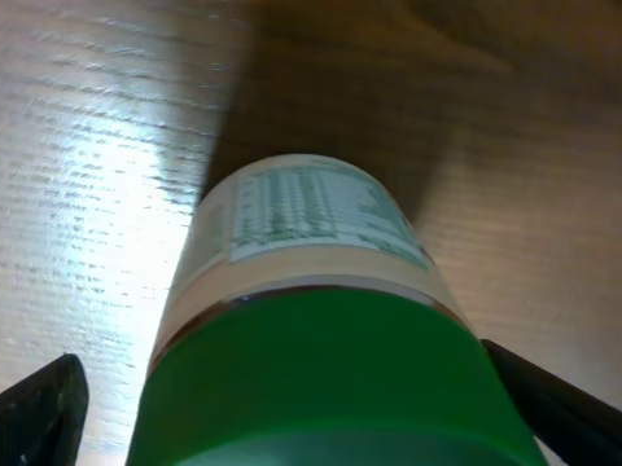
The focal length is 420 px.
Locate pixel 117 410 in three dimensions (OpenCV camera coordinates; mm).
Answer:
(-81, 74, 167)

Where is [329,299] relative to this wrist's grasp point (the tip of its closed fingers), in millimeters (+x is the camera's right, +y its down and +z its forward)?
(13, -24, -28)

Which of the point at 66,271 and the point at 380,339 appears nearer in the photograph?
the point at 380,339

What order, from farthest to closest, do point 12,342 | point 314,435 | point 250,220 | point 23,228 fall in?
point 12,342, point 23,228, point 250,220, point 314,435

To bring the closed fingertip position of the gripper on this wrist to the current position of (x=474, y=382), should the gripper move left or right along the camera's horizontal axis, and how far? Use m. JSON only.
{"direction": "right", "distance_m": 0.034}

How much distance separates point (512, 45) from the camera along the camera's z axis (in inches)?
4.35

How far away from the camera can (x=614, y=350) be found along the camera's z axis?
0.17 m

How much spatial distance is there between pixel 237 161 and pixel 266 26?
0.04 meters

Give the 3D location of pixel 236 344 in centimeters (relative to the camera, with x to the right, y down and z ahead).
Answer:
(-1.1, 1.7, 6.1)

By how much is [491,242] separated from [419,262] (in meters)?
0.07

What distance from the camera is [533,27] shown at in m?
0.11

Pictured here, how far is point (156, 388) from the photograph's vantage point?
64 millimetres

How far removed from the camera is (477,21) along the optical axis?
4.20 inches

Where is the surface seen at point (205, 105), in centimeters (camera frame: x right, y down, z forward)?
(-2.8, -3.4, 10.9)

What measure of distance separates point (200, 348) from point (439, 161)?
0.09 metres

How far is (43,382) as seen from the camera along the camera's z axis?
7.5 cm

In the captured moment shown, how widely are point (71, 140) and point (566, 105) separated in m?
0.14

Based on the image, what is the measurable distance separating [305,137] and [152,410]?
0.08 meters

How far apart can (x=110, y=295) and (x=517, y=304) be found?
0.467 feet

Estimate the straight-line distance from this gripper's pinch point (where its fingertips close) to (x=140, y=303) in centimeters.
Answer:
6.8

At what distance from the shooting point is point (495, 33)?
108 mm

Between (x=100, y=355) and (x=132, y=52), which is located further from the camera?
(x=100, y=355)

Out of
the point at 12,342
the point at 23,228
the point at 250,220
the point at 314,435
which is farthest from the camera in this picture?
the point at 12,342

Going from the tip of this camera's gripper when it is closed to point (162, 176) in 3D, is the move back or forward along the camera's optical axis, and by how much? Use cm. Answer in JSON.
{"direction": "forward", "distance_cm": 2.3}

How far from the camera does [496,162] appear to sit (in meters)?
0.13

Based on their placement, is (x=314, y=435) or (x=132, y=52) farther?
(x=132, y=52)

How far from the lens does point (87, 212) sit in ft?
0.40
